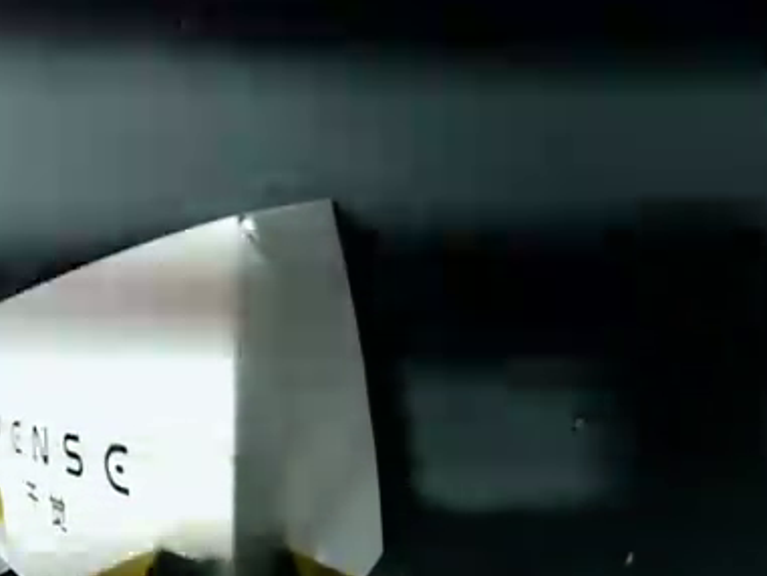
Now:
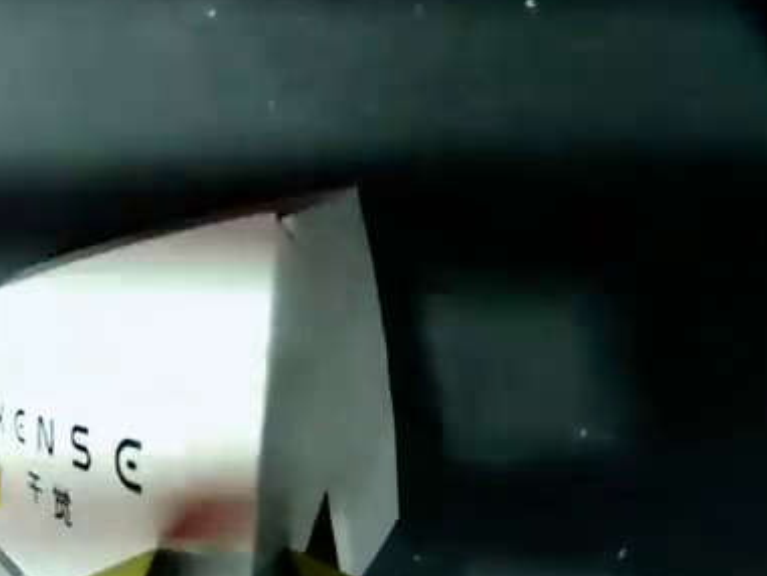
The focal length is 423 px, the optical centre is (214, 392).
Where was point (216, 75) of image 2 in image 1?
[200, 104]
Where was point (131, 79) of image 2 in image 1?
[121, 109]
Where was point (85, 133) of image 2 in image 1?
[77, 163]
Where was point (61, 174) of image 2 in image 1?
[54, 203]
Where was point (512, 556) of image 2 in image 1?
out of view
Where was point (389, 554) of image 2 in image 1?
out of view
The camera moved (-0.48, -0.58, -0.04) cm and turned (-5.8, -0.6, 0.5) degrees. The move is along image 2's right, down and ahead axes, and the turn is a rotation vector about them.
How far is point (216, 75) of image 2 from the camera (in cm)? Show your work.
Match in image 1: (200, 104)
Lens distortion: too large to triangulate
Estimated depth: about 10.6 cm
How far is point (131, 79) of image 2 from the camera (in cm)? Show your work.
Match in image 1: (121, 109)
Lens distortion: too large to triangulate
Estimated depth: about 12.4 cm
